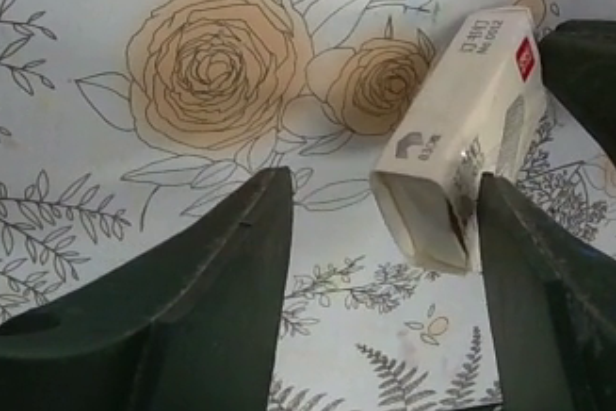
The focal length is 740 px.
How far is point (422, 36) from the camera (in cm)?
17.9
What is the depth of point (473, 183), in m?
0.154
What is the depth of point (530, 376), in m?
0.093
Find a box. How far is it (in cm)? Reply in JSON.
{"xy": [470, 123], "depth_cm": 15.2}
